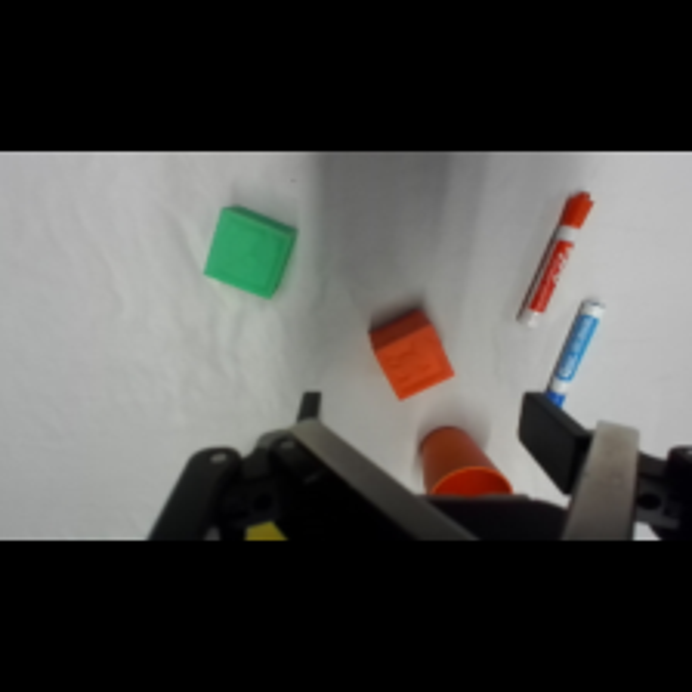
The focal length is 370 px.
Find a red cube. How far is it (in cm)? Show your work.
Location: (409, 350)
Endpoints: (394, 317), (425, 387)
Span in the image = √((425 - 394)² + (387 - 317)²) = 77 px
Actual span ≈ 7.6 cm
Depth = focal length × actual span / span in the image = 370 × 7.6 / 77 = 36.5 cm
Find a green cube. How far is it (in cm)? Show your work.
Location: (251, 251)
Endpoints: (214, 239), (285, 263)
Span in the image = √((285 - 214)² + (263 - 239)²) = 75 px
Actual span ≈ 5.7 cm
Depth = focal length × actual span / span in the image = 370 × 5.7 / 75 = 28.1 cm
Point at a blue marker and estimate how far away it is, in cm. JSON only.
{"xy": [576, 350], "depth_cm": 37.8}
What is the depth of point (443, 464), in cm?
36.4
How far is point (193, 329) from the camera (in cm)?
37.0
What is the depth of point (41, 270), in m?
0.34
